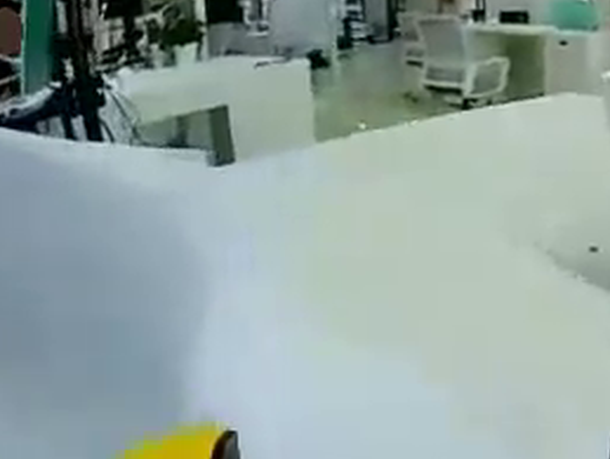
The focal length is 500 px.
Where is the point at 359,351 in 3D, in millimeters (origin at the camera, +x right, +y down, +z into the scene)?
(31, 75, 295)

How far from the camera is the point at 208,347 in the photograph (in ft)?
1.05

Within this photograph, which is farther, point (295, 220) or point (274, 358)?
point (295, 220)

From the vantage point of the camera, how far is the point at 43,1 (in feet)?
2.48

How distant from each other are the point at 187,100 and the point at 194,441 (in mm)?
2051

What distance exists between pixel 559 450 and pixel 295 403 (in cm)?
14.0

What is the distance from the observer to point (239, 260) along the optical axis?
430 millimetres

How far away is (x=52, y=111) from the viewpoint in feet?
2.55

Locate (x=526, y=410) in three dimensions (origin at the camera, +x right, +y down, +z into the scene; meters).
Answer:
(0.109, 0.095, 0.223)

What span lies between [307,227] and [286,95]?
1706 mm

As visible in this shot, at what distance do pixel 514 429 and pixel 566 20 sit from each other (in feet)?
14.72

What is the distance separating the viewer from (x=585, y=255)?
0.35 meters

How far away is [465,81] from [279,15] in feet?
4.25

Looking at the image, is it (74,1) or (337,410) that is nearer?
(337,410)

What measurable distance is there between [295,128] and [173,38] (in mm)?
1485

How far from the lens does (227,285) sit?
39.3 cm

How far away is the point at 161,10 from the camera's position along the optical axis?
10.414 ft

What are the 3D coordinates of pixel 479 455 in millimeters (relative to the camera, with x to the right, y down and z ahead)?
(77, 108, 206)

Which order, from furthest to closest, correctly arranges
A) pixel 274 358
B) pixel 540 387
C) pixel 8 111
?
pixel 8 111
pixel 274 358
pixel 540 387

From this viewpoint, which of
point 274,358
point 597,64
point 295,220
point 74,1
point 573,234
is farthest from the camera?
point 597,64

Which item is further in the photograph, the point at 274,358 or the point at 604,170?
the point at 604,170

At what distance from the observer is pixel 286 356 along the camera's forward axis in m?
0.30

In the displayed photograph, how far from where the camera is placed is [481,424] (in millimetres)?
222
